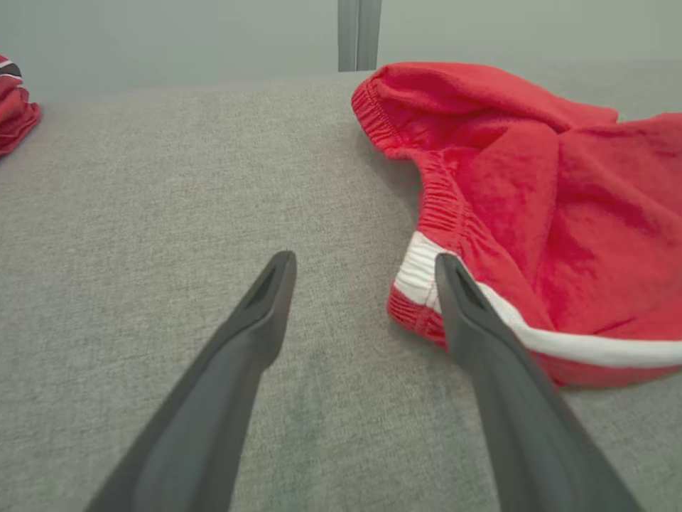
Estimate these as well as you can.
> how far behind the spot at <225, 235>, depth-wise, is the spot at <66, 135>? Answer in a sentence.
Seen from the camera, the spot at <66, 135> lies further off than the spot at <225, 235> by about 7.5 cm.
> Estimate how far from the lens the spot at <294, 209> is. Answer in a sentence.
The camera depth at the spot at <294, 209> is 19.5 cm.
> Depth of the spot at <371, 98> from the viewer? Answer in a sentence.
From the viewpoint of this photo, the spot at <371, 98> is 19.6 cm away.
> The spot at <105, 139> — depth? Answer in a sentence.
Seen from the camera, the spot at <105, 139> lies at a depth of 24.8 cm.
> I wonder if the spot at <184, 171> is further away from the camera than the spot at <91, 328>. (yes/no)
yes
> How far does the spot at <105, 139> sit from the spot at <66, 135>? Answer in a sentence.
The segment joining the spot at <66, 135> and the spot at <105, 139> has a length of 3.8 cm.
